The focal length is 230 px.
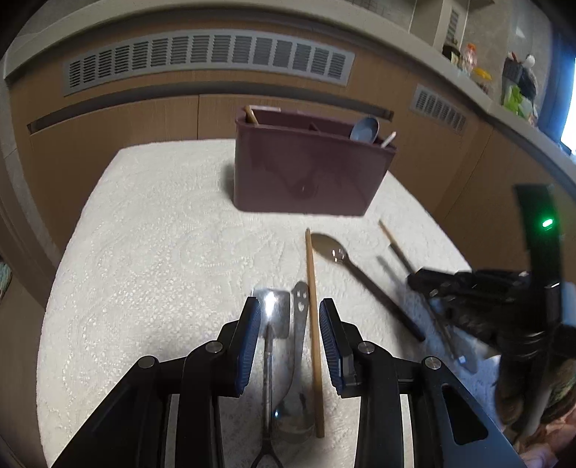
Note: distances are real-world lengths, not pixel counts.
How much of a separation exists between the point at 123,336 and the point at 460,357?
0.316 metres

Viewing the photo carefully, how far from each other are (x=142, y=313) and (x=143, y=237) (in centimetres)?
8.8

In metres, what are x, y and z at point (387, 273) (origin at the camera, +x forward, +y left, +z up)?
(0.234, -0.110, -0.043)

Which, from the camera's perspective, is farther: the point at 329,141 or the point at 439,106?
the point at 439,106

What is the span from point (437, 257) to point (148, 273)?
352 mm

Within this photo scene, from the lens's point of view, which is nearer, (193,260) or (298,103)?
(193,260)

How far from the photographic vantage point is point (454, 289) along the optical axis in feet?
0.479

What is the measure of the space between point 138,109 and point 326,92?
376 mm

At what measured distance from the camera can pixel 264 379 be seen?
0.445 feet

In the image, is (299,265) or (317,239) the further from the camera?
(317,239)

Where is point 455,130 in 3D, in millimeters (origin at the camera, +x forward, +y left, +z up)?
(528, -534, 338)

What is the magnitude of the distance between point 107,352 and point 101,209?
7.40 inches

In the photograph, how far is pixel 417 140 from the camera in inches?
21.04

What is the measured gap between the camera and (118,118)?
0.309 m

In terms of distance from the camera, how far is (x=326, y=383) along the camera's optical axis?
140mm

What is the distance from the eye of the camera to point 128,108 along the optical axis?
0.306m

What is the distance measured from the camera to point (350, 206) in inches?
11.23

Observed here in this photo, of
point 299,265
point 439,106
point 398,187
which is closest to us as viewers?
point 299,265

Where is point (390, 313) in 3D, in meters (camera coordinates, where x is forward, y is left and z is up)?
(0.196, -0.100, -0.076)

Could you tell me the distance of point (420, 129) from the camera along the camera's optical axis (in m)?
0.508

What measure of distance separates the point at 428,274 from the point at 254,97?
40.9cm

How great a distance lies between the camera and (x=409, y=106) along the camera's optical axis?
0.453 m

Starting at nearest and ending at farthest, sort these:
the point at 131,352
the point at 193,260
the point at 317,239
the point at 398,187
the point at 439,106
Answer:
the point at 131,352
the point at 193,260
the point at 317,239
the point at 398,187
the point at 439,106
